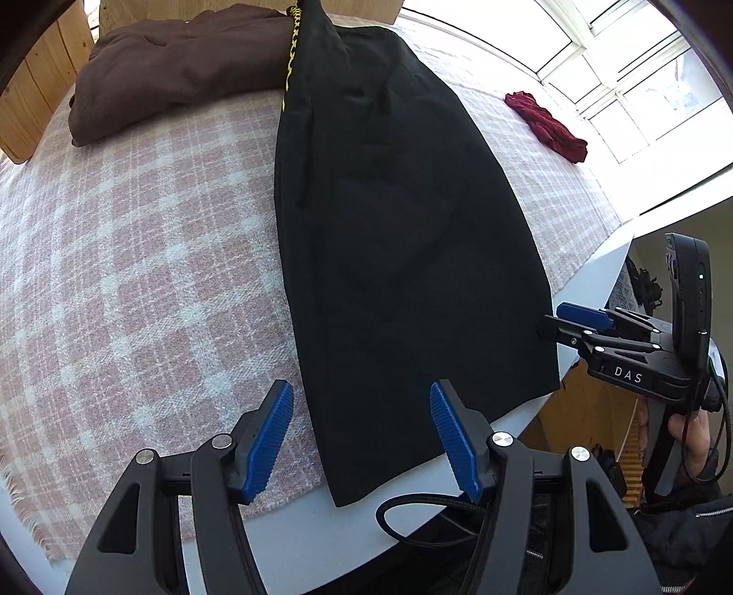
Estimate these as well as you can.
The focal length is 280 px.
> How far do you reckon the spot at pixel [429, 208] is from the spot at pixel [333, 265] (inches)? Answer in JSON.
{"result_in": 3.4}
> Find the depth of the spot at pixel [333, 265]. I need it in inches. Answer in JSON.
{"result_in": 6.2}
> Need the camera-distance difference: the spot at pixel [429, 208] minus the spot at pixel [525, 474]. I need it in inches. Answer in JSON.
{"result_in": 5.2}
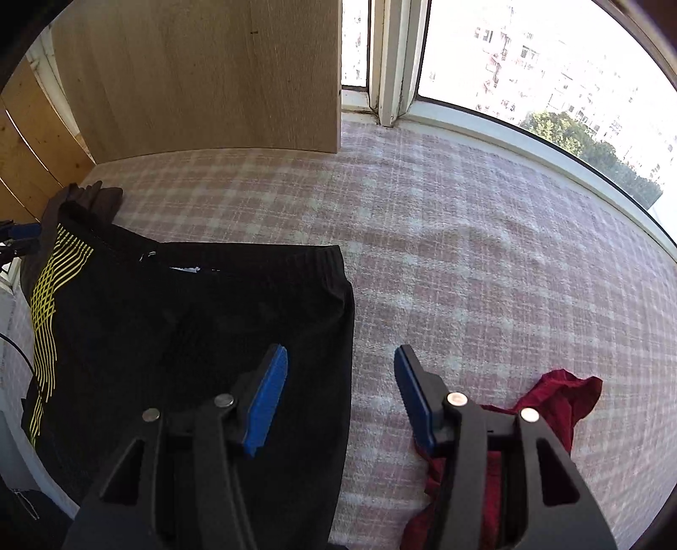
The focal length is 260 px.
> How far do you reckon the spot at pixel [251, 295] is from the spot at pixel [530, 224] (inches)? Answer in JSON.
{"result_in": 11.2}
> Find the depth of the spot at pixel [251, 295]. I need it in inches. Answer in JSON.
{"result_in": 7.7}
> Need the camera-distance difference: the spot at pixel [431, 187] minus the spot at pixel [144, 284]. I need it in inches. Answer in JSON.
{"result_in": 1.7}
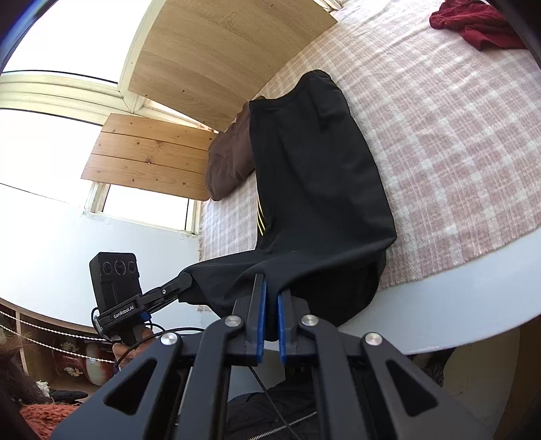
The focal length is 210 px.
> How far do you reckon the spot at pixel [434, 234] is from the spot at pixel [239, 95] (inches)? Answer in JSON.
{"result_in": 23.8}
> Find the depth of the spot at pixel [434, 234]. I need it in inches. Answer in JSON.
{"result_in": 5.7}
